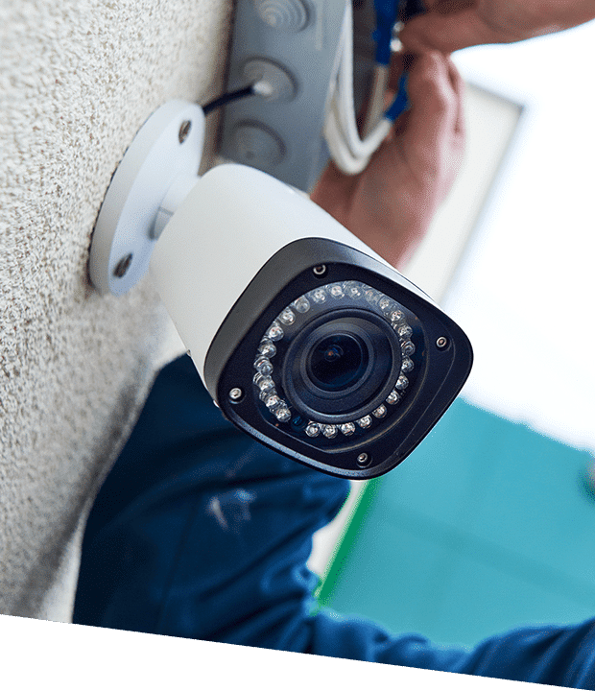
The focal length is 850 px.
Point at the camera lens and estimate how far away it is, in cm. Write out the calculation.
Position in the image: (334, 362)
Opposite edges: (267, 417), (399, 304)
Span in pixels = sqrt((399 - 267)^2 + (417 - 304)^2) = 174 px
Actual span: about 5.4 cm
Distance from the camera = focal length * actual span / span in pixels = 850 * 5.4 / 174 = 26.4 cm
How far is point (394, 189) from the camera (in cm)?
39.9
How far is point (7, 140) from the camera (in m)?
0.219
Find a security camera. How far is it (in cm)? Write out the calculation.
Position in the image: (296, 321)
Opposite edges: (129, 171), (425, 433)
Span in pixels = sqrt((425 - 129)^2 + (433 - 171)^2) = 395 px
Actual span: about 12.4 cm
Distance from the camera = focal length * actual span / span in pixels = 850 * 12.4 / 395 = 26.7 cm
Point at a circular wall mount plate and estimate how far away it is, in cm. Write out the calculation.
Position in the image: (143, 195)
Opposite edges: (99, 291), (185, 101)
Span in pixels = sqrt((185 - 99)^2 + (291 - 101)^2) = 209 px
Actual span: about 7.7 cm
Distance from the camera = focal length * actual span / span in pixels = 850 * 7.7 / 209 = 31.3 cm
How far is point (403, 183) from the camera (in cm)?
39.6
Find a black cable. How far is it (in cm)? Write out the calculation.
Position in the image: (228, 99)
Opposite edges: (202, 109), (253, 87)
Span in pixels = sqrt((253 - 202)^2 + (109 - 87)^2) = 56 px
Actual span: about 2.3 cm
Distance from the camera = focal length * actual span / span in pixels = 850 * 2.3 / 56 = 34.9 cm
